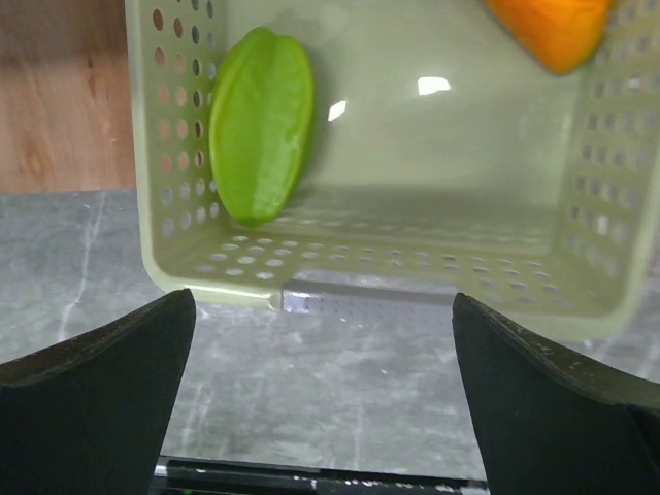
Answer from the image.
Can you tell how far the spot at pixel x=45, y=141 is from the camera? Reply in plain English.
From where the picture was taken, the spot at pixel x=45, y=141 is about 0.273 m away.
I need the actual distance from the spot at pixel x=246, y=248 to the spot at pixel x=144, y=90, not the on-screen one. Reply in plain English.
Straight-line distance, the spot at pixel x=246, y=248 to the spot at pixel x=144, y=90: 0.092 m.
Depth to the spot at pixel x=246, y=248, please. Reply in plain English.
The spot at pixel x=246, y=248 lies at roughly 0.241 m from the camera.
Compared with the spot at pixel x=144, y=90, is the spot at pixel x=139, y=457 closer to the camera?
yes
